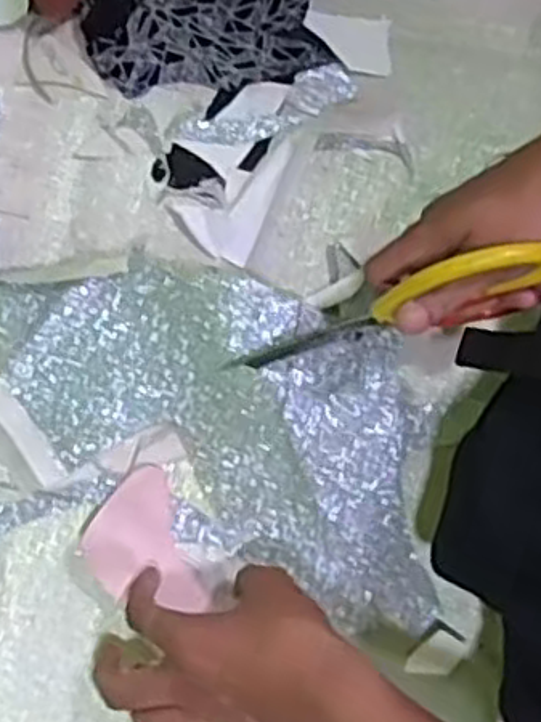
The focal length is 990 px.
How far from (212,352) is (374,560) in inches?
6.64

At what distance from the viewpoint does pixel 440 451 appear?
66.6 cm

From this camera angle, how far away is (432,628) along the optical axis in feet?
2.10

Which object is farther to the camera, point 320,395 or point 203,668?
point 320,395

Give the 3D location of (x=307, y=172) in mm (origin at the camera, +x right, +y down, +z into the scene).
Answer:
(25, -132, 686)

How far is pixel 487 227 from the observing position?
0.52m

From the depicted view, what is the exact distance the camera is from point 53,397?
648mm

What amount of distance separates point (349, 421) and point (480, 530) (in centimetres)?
15.1

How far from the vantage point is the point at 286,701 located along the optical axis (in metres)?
0.51

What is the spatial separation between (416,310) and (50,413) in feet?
0.85

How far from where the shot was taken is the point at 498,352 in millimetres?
550

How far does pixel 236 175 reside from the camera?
0.68m

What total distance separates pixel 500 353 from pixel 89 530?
27.6 cm

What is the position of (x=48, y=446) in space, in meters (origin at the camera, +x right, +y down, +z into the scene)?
(-0.145, 0.055, 0.651)

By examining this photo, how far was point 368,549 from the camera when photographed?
0.65 m

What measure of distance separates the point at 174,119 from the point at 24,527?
29.5 cm

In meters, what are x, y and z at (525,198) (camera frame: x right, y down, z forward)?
(0.130, -0.084, 0.508)

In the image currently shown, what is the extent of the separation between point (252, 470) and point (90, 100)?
0.934 feet

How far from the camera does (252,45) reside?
690 millimetres
